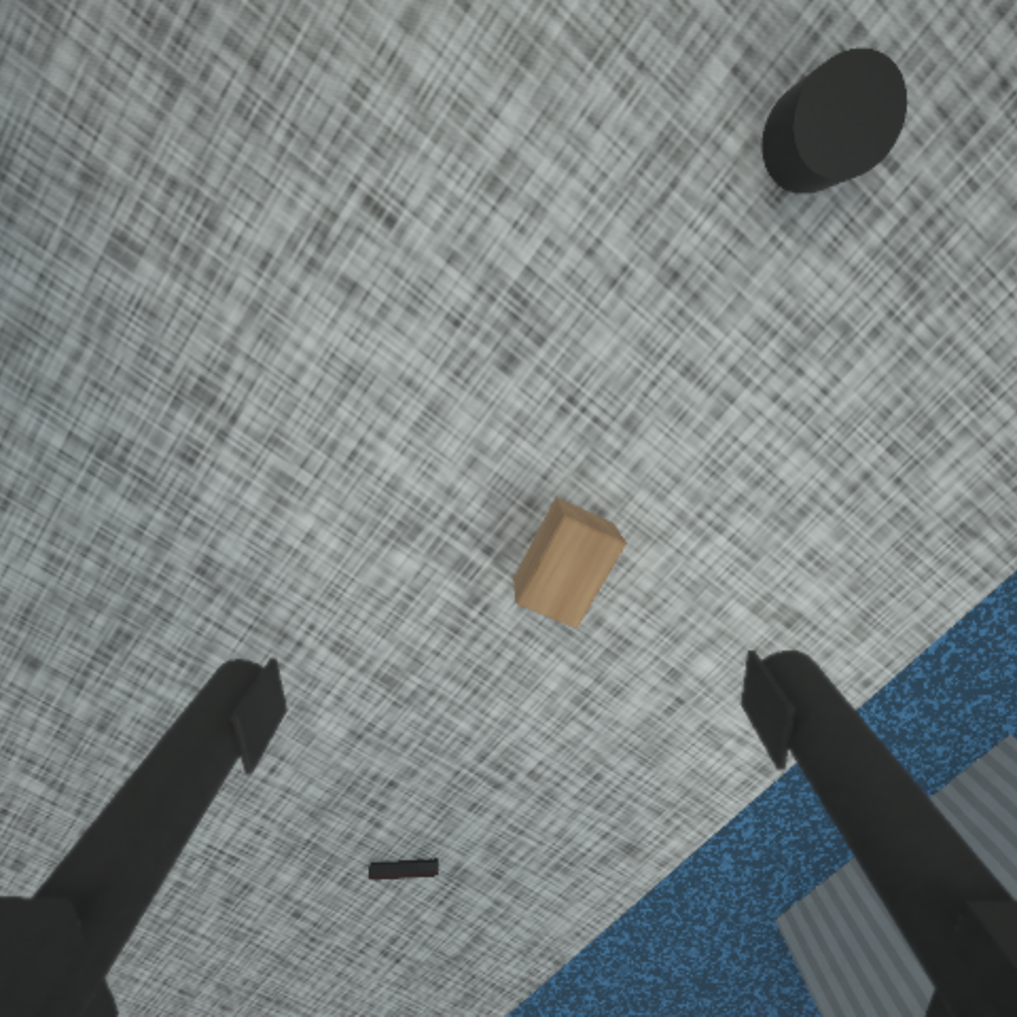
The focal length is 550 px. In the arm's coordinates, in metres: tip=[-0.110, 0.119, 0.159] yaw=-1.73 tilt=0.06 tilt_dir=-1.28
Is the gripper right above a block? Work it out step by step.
Block: at (566, 562)
Going straight down, the gripper lands at: (495, 485)
Offset right in the image ~ 0.027 m
Offset up in the image ~ -0.025 m
Image right, in the arm's axes = (cos(yaw), sin(yaw)) = (cos(-1.73), sin(-1.73)) = (-0.159, -0.987)
Image up, in the arm's axes = (-sin(yaw), cos(yaw)) = (0.987, -0.159)
Move = offset right * image right + offset up * image up = 0.027 * (-0.159, -0.987) + (-0.025) * (0.987, -0.159) = (-0.029, -0.023) m
Goal = tip + move = (-0.110, 0.119) + (-0.029, -0.023) = (-0.139, 0.096) m
Distance to move = sqrt((-0.029)**2 + (-0.023)**2) = 0.037 m
Lined up (within 0.02 m)? 0.037 >= 0.02, so no
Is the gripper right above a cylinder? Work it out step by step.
Cylinder: at (835, 121)
Going straight down, the gripper lands at: (495, 485)
Offset right in the image ~ 0.115 m
Offset up in the image ~ 0.124 m
Image right, in the arm's axes = (cos(yaw), sin(yaw)) = (cos(-1.73), sin(-1.73)) = (-0.159, -0.987)
Image up, in the arm's axes = (-sin(yaw), cos(yaw)) = (0.987, -0.159)
Move = offset right * image right + offset up * image up = 0.115 * (-0.159, -0.987) + 0.124 * (0.987, -0.159) = (0.104, -0.133) m
Goal = tip + move = (-0.110, 0.119) + (0.104, -0.133) = (-0.006, -0.014) m
Distance to move = sqrt(0.104**2 + (-0.133)**2) = 0.169 m
Lined up (within 0.02 m)? 0.169 >= 0.02, so no
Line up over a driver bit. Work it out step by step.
Driver bit: at (403, 869)
Going straight down, the gripper lands at: (495, 485)
Offset right in the image ~ -0.058 m
Offset up in the image ~ -0.213 m
Image right, in the arm's axes = (cos(yaw), sin(yaw)) = (cos(-1.73), sin(-1.73)) = (-0.159, -0.987)
Image up, in the arm's axes = (-sin(yaw), cos(yaw)) = (0.987, -0.159)
Move = offset right * image right + offset up * image up = -0.058 * (-0.159, -0.987) + (-0.213) * (0.987, -0.159) = (-0.201, 0.091) m
Goal = tip + move = (-0.110, 0.119) + (-0.201, 0.091) = (-0.311, 0.210) m
Distance to move = sqrt((-0.201)**2 + 0.091**2) = 0.221 m
Lined up before the move (within 0.02 m)? 0.221 >= 0.02, so no
